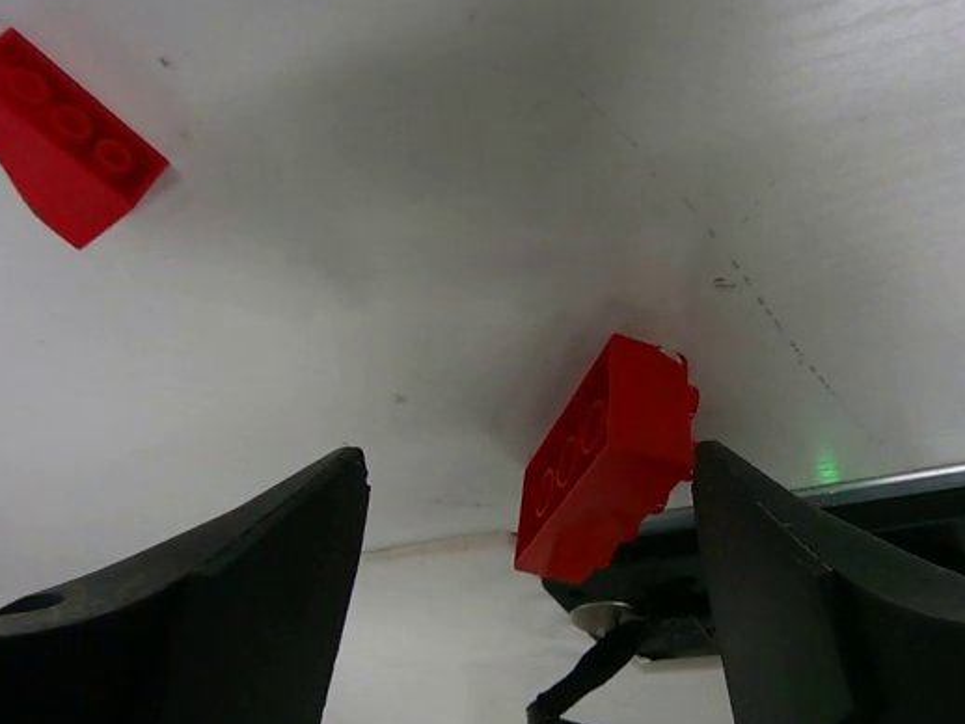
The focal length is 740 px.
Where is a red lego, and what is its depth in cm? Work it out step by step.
Location: (77, 162)
Edges: (11, 177), (85, 91)
Size in pixels = sqrt((85 - 11)^2 + (177 - 91)^2) = 113 px
Real size: about 2.0 cm
Distance from the camera = focal length * real size / size in pixels = 740 * 2.0 / 113 = 13.1 cm
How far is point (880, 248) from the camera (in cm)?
14.5
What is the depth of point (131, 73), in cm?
12.7
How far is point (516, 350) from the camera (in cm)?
17.6
